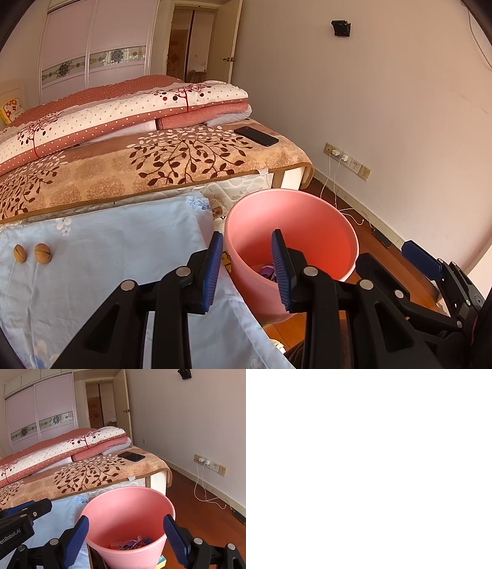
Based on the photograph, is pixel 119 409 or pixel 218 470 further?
pixel 119 409

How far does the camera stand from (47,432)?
2285mm

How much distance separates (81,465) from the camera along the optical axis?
64.5 centimetres

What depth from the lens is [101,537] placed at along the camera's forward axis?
13.13 inches

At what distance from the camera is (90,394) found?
3.071 meters

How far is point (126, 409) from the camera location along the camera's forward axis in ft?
8.407

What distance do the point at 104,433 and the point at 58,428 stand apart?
2176mm

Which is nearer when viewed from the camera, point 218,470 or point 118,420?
point 218,470

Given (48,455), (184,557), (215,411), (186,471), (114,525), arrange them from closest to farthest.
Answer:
(184,557) < (114,525) < (48,455) < (215,411) < (186,471)

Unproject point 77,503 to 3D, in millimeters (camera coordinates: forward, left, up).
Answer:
(367, 144, -106)

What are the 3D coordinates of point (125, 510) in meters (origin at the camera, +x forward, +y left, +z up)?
(0.383, -0.008, -0.131)

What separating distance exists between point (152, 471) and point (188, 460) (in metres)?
1.030

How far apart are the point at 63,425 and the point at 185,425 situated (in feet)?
7.544

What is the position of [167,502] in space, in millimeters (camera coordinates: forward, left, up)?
(285, -108, -81)

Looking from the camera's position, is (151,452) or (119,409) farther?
(119,409)

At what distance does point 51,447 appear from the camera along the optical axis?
67.3cm

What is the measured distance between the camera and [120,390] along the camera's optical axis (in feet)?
8.386

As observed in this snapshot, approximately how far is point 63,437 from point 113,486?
1.337 meters

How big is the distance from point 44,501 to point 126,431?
291.8 centimetres

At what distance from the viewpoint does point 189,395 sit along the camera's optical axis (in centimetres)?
105.4

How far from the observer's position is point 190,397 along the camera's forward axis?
1.058m

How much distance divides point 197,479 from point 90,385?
11.665 ft

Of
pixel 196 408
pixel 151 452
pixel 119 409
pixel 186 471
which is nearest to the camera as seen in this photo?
pixel 196 408
